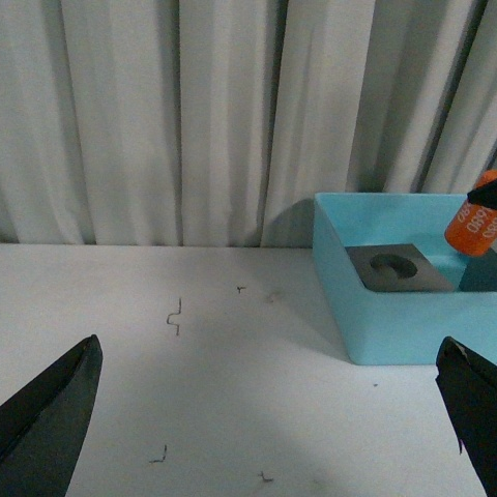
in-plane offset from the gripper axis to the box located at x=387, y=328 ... right 15.4 centimeters, down 19.7 centimeters
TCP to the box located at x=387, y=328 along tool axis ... 23.8 centimeters
